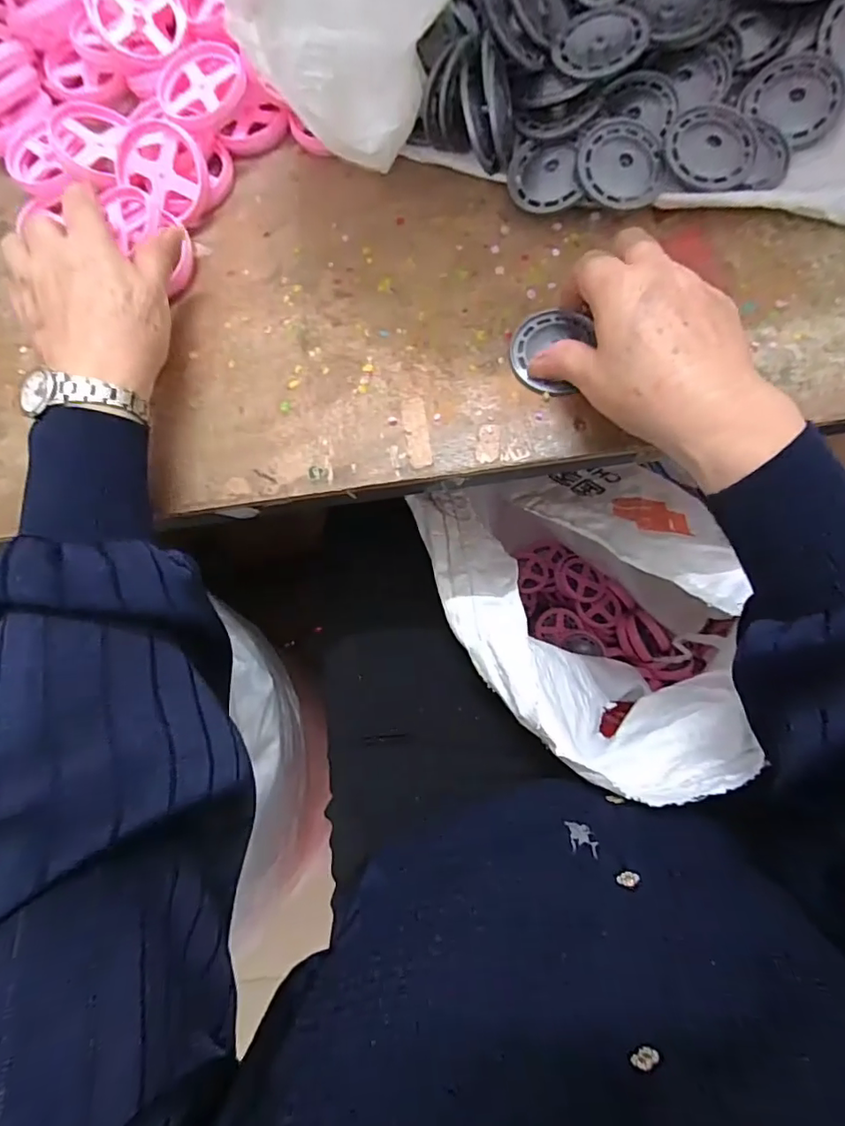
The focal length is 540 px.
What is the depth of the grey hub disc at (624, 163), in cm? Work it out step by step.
Endpoints: (619, 116), (619, 210)
Actual size ≈ 6.0 cm
Size in pixels = 210 - 116 = 94 px
Distance = focal length · actual size / size in pixels = 540 · 6.0 / 94 = 34.5 cm
